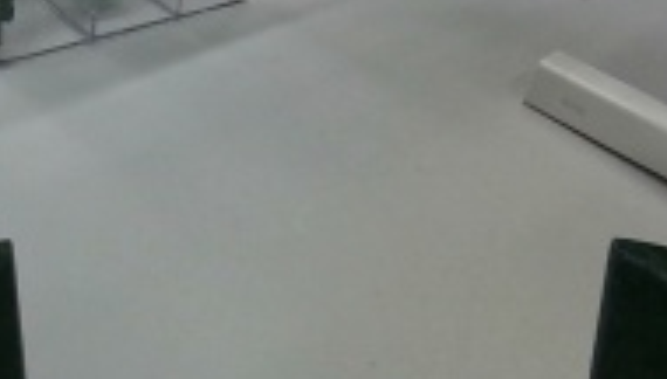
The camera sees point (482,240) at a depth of 255 mm.
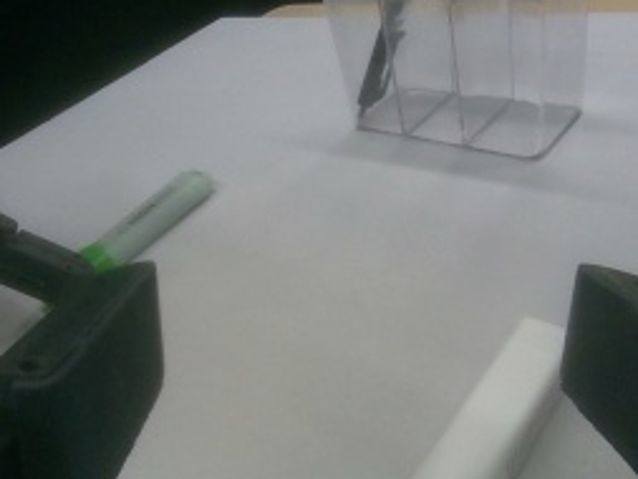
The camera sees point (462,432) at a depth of 159 mm.
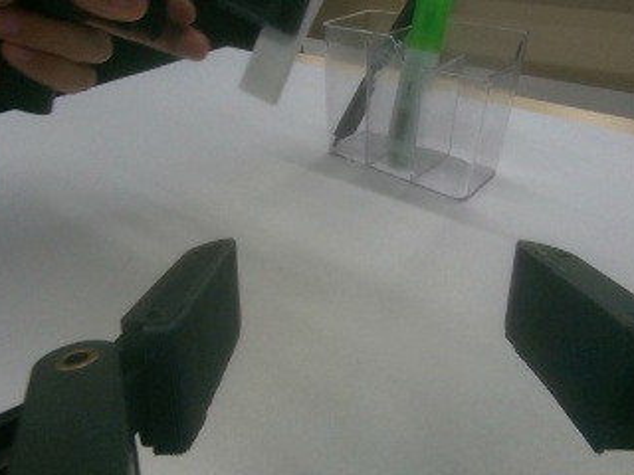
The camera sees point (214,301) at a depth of 84 mm.
